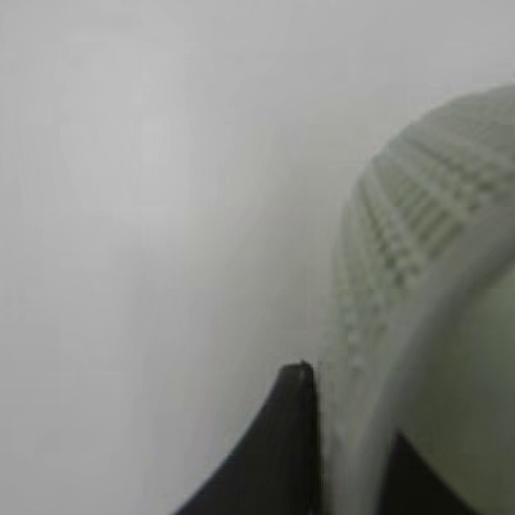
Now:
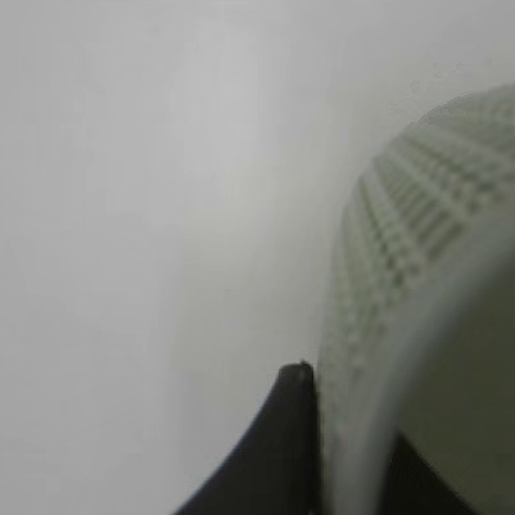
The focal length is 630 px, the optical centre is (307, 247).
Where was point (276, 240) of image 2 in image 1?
[91, 163]
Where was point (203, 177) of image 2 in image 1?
[11, 106]
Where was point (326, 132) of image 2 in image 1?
[126, 58]
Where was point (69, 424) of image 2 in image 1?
out of view
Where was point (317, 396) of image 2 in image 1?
on the gripper
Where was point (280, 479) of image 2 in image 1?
on the gripper
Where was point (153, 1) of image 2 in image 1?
out of view
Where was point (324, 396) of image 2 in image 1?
on the gripper
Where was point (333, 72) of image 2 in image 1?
[125, 2]
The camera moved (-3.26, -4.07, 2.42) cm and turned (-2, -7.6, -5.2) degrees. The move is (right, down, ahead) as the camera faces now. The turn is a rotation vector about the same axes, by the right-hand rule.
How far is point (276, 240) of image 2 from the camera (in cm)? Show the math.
Same point in image 1: (91, 163)
Lens distortion: small
Without the rotation = (91, 163) rotated by (2, 7.6, 5.2) degrees = (189, 129)
Disparity in y = 129 - 240 = -111 px
Pixels from centre = 129 - 247 = -118 px
Depth = (focal length × move down - pixels from centre × move ahead) / disparity = (630 × (-4.07) - (-118) × 2.42) / (-111) = (-2564.1 - (-285.56)) / (-111) = -2278.54 / (-111) = 20.5 cm
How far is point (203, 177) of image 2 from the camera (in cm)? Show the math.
Same point in image 1: (11, 106)
Lens distortion: small
Without the rotation = (11, 106) rotated by (2, 7.6, 5.2) degrees = (119, 69)
Disparity in y = 69 - 177 = -108 px
Pixels from centre = 69 - 247 = -178 px
Depth = (focal length × move down - pixels from centre × move ahead) / disparity = (630 × (-4.07) - (-178) × 2.42) / (-108) = (-2564.1 - (-430.76)) / (-108) = -2133.34 / (-108) = 19.8 cm
